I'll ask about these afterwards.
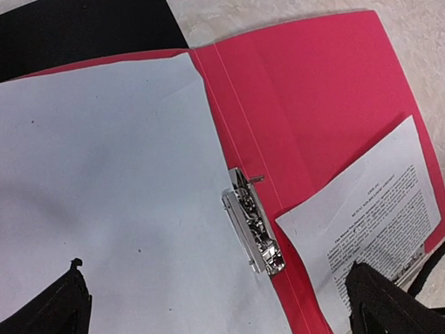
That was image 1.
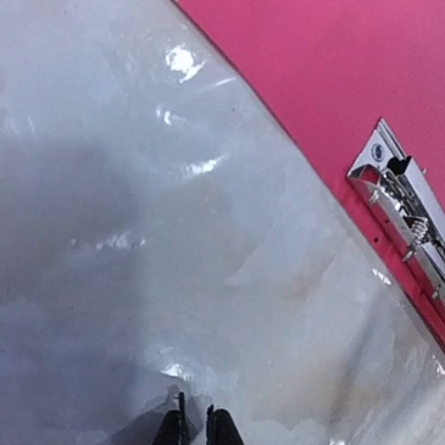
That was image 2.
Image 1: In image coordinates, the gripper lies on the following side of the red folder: left.
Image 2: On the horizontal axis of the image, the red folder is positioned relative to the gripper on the right.
